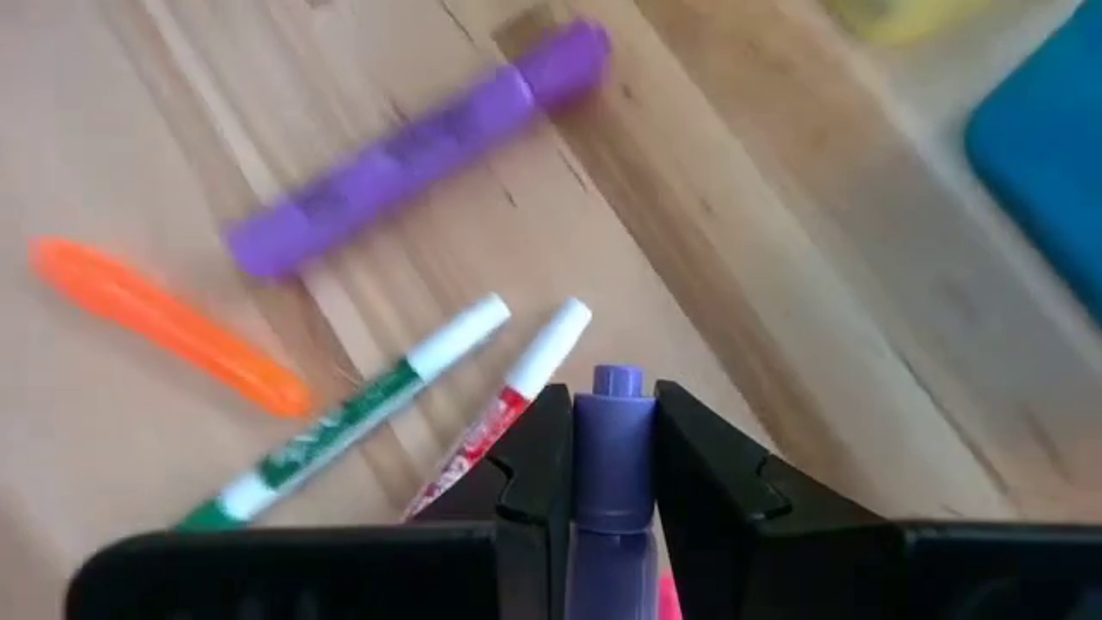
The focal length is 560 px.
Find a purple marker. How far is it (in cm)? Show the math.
Pixel: (315, 216)
Edges: (238, 264), (608, 40)
Size in pixels = sqrt((608 - 238)^2 + (264 - 40)^2) = 433 px
Actual size: about 12.6 cm
Distance from the camera = focal length * actual size / size in pixels = 560 * 12.6 / 433 = 16.3 cm
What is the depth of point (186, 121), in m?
0.173
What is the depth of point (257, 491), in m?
0.147
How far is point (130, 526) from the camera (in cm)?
15.5
